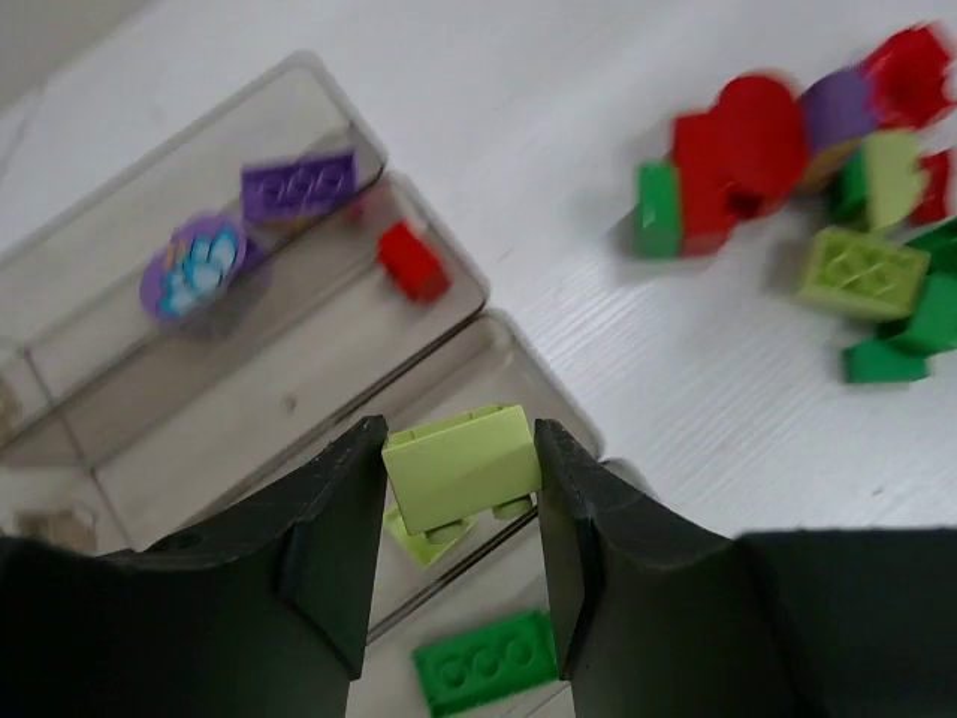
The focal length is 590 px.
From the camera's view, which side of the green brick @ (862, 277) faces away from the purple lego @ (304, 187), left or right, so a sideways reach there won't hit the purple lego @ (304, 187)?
right

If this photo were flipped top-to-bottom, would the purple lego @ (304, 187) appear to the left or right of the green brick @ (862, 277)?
left

